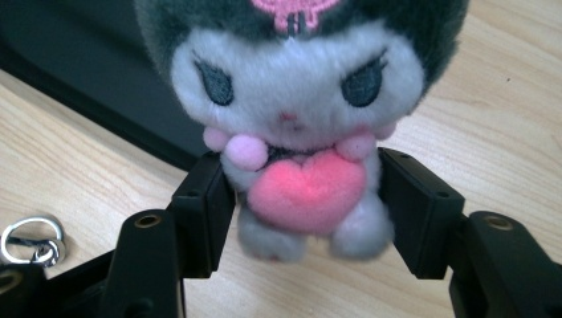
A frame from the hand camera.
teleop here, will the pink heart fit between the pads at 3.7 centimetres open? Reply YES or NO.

YES.

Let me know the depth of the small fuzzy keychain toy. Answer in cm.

6.5 centimetres.

